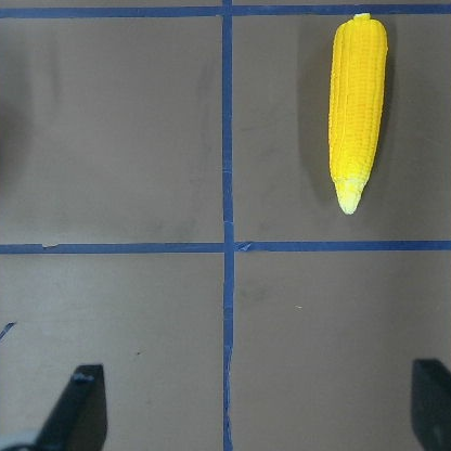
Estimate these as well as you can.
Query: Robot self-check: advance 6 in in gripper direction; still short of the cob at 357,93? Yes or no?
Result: yes
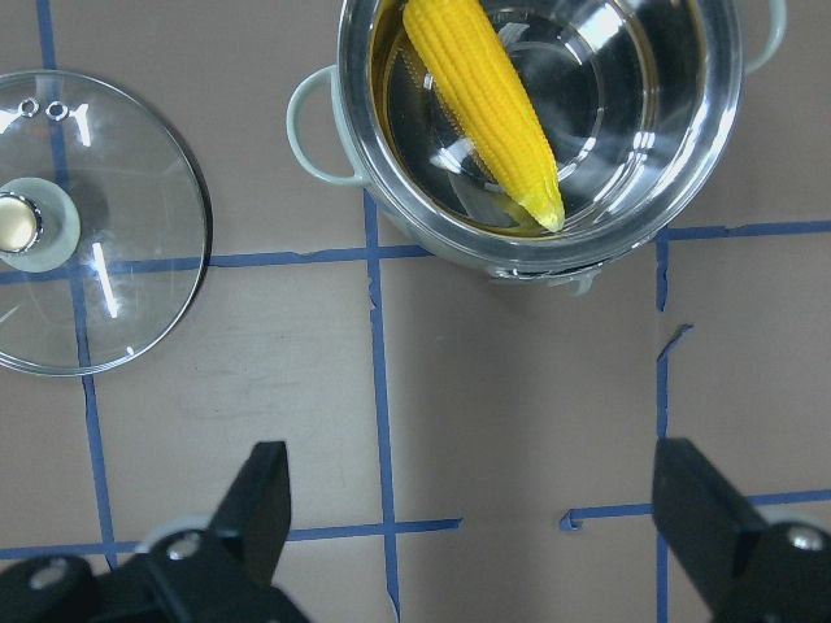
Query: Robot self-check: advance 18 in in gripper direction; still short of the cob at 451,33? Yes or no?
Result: no
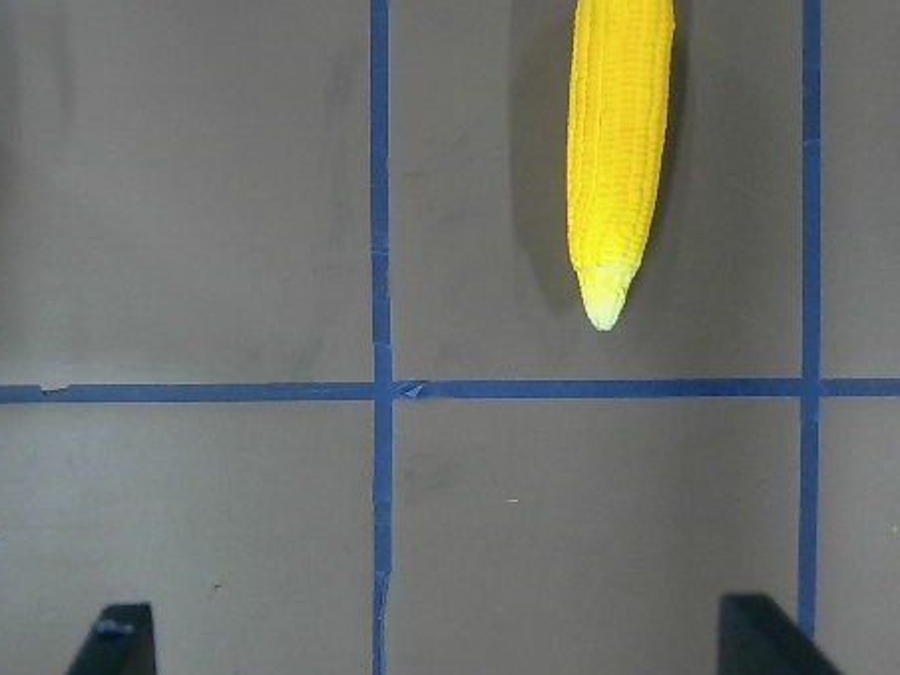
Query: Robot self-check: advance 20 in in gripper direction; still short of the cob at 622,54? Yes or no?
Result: no
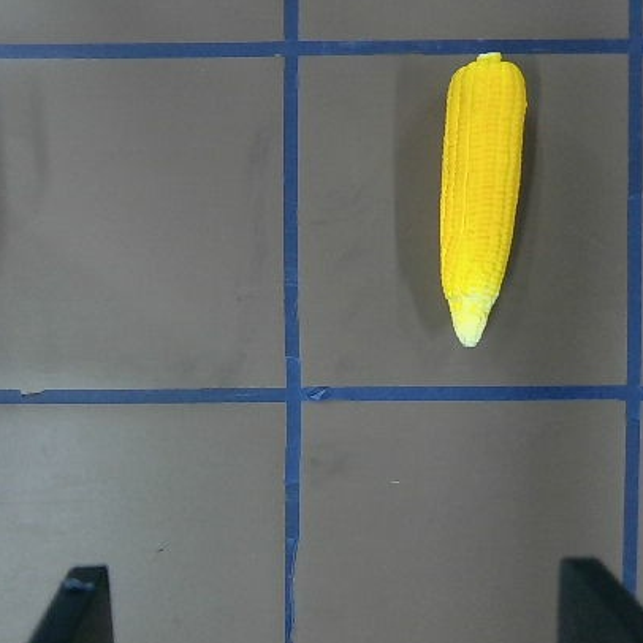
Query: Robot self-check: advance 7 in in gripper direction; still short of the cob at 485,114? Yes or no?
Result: yes
